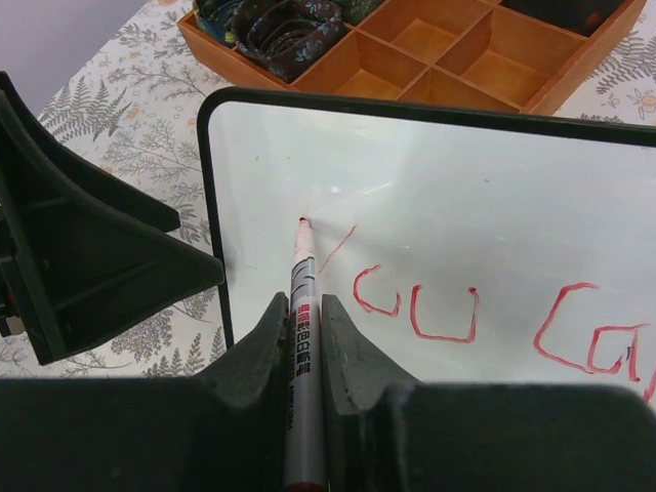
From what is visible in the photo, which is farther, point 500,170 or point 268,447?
point 500,170

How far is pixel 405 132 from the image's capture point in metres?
0.163

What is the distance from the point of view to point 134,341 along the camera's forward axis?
35.3 cm

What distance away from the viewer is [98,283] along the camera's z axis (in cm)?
18.0

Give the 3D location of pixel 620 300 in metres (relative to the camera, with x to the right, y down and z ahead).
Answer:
(0.106, 0.020, 0.164)

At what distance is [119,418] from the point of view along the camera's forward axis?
0.105 feet

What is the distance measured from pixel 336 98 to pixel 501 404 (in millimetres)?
151

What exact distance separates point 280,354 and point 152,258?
118mm

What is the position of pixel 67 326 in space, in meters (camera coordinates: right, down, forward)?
(-0.105, 0.032, 0.173)

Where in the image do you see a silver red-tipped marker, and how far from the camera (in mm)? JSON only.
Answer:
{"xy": [302, 278], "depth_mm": 154}

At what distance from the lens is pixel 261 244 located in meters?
0.215

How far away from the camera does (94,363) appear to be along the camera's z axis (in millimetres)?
350

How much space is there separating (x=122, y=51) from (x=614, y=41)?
0.516 meters

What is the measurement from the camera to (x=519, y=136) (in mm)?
149

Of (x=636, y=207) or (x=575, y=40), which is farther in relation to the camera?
(x=575, y=40)

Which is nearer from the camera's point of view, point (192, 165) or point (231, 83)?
point (192, 165)

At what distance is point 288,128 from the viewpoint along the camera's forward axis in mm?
179

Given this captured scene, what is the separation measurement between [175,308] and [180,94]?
0.802 ft
